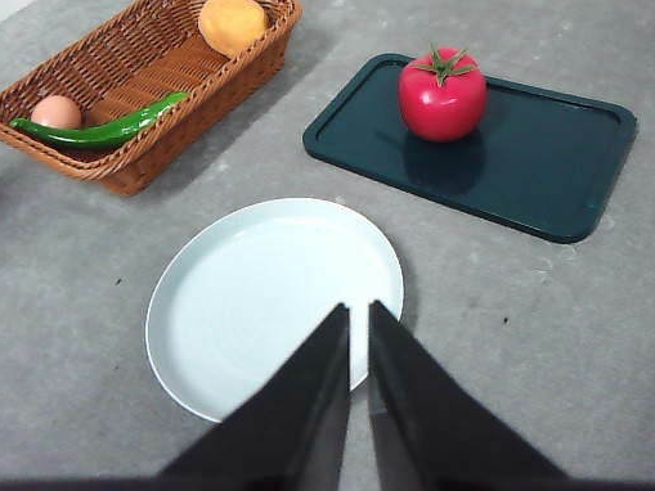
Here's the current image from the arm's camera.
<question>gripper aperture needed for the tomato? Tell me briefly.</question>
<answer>3 in or so.</answer>
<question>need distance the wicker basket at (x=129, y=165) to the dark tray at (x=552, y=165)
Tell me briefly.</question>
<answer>Straight line: 14 in.</answer>
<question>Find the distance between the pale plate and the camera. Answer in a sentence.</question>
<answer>Its depth is about 17 in.</answer>
